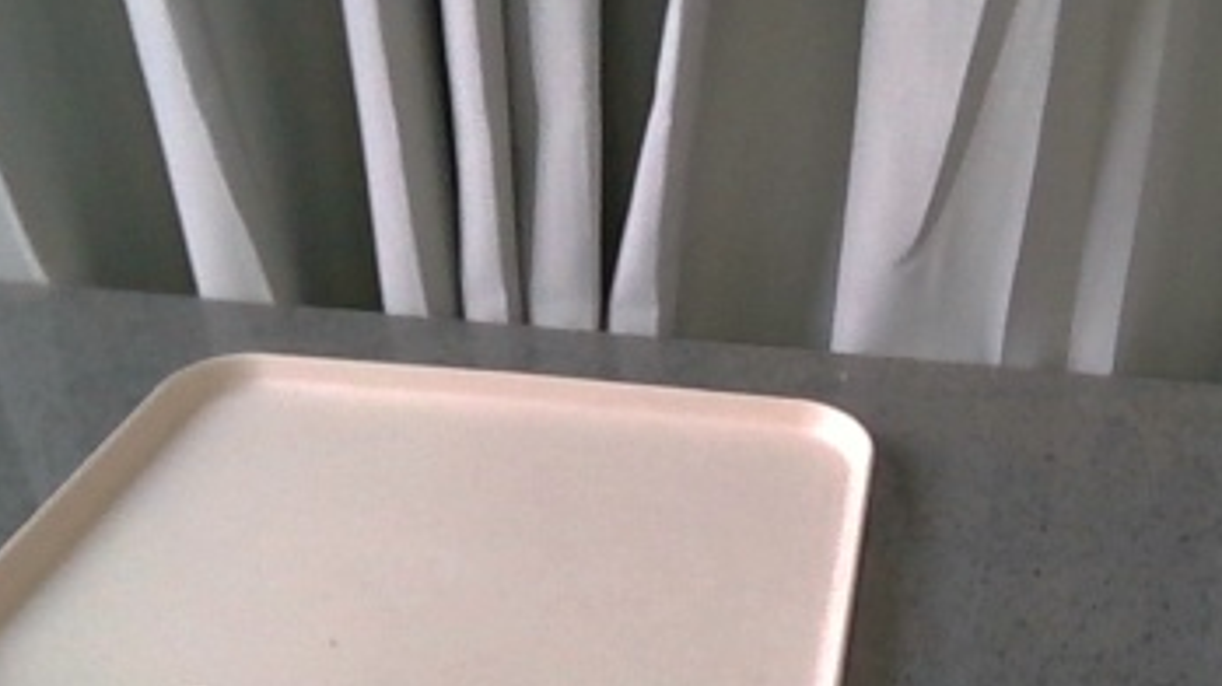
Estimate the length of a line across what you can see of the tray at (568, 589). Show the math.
Real size ≈ 30.6 cm
Opposite edges: (38, 513), (846, 625)
Size in the image = √((846 − 38)² + (625 − 513)²) = 816 px
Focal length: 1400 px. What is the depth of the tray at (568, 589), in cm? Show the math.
Distance from the camera = focal length × real size ÷ size in the image = 1400 × 30.6 ÷ 816 = 52.5 cm
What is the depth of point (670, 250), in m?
0.633
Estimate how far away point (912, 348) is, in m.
0.632
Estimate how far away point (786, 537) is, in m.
0.524
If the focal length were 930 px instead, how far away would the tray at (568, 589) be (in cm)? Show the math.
Distance from the camera = focal length × real size ÷ size in the image = 930 × 30.6 ÷ 816 = 34.9 cm
